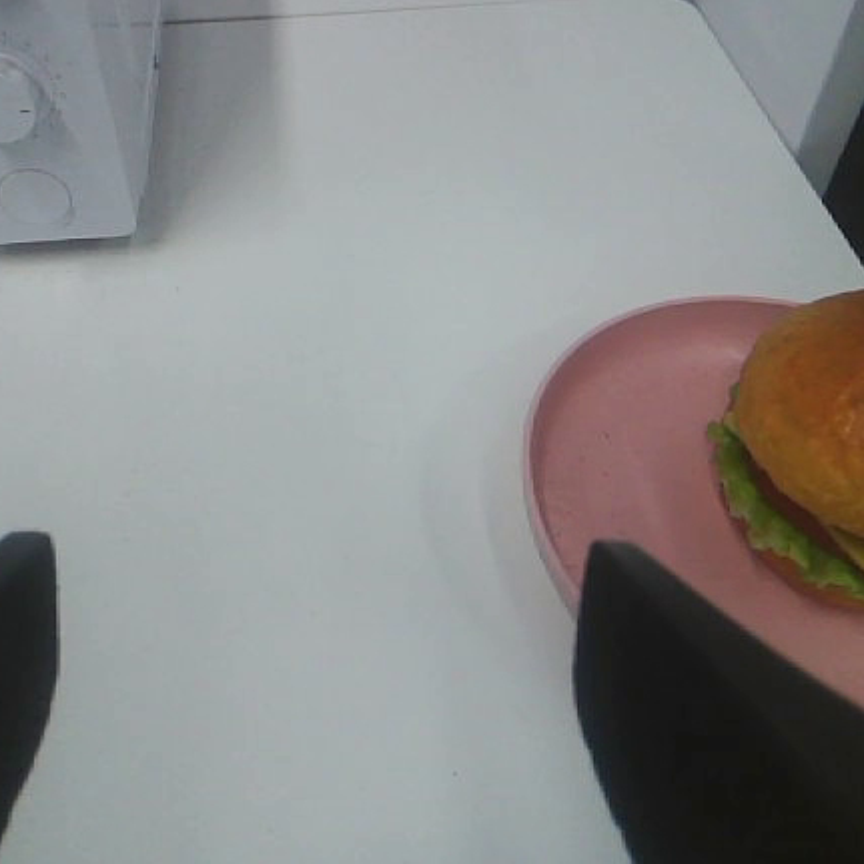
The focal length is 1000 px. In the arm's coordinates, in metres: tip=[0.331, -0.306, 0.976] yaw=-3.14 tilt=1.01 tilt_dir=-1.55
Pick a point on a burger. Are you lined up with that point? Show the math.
Burger: pixel (848, 450)
Spot straight below the gripper: below the picture
Error right in the picture ≈ 0.175 m
Error up in the picture ≈ 0.128 m
Picture right, in the arm's axes = (cos(yaw), sin(yaw)) = (cos(-3.14), sin(-3.14)) = (-1.000, -0.002)
Picture up, in the arm's axes = (-sin(yaw), cos(yaw)) = (0.002, -1.000)
Move = error right × picture right + error up × picture up = 0.175 × (-1.000, -0.002) + 0.128 × (0.002, -1.000) = (-0.175, -0.128) m
Goal = tip + move = (0.331, -0.306) + (-0.175, -0.128) = (0.156, -0.434) m
Length of the move = √((-0.175)² + (-0.128)²) = 0.217 m
Lined up (within 0.02 m)? 0.217 ≥ 0.02, so no
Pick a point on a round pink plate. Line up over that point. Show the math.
Round pink plate: pixel (624, 446)
Spot straight below the gripper: below the picture
Error right in the picture ≈ 0.127 m
Error up in the picture ≈ 0.175 m
Picture right, in the arm's axes = (cos(yaw), sin(yaw)) = (cos(-3.14), sin(-3.14)) = (-1.000, -0.002)
Picture up, in the arm's axes = (-sin(yaw), cos(yaw)) = (0.002, -1.000)
Move = error right × picture right + error up × picture up = 0.127 × (-1.000, -0.002) + 0.175 × (0.002, -1.000) = (-0.127, -0.175) m
Goal = tip + move = (0.331, -0.306) + (-0.127, -0.175) = (0.204, -0.481) m
Length of the move = √((-0.127)² + (-0.175)²) = 0.216 m
Lined up before the move (within 0.02 m)? 0.216 ≥ 0.02, so no
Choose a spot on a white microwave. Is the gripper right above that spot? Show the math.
White microwave: pixel (45, 83)
Spot straight below the gripper: below the picture
Error right in the picture ≈ -0.122 m
Error up in the picture ≈ 0.317 m
Picture right, in the arm's axes = (cos(yaw), sin(yaw)) = (cos(-3.14), sin(-3.14)) = (-1.000, -0.002)
Picture up, in the arm's axes = (-sin(yaw), cos(yaw)) = (0.002, -1.000)
Move = error right × picture right + error up × picture up = -0.122 × (-1.000, -0.002) + 0.317 × (0.002, -1.000) = (0.123, -0.317) m
Goal = tip + move = (0.331, -0.306) + (0.123, -0.317) = (0.454, -0.623) m
Length of the move = √(0.123² + (-0.317)²) = 0.340 m
Lined up (within 0.02 m)? 0.340 ≥ 0.02, so no
